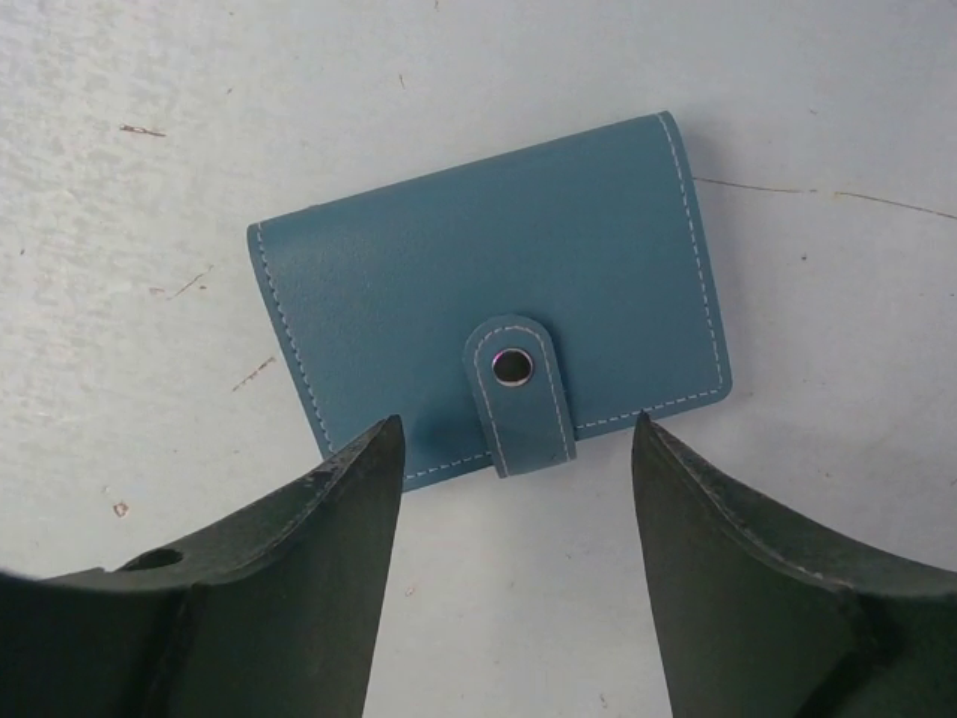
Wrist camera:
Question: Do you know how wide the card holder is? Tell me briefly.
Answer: Best guess: 10.4 centimeters.

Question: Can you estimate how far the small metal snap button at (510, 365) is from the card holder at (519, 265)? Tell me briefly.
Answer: I'd say 2.4 centimeters.

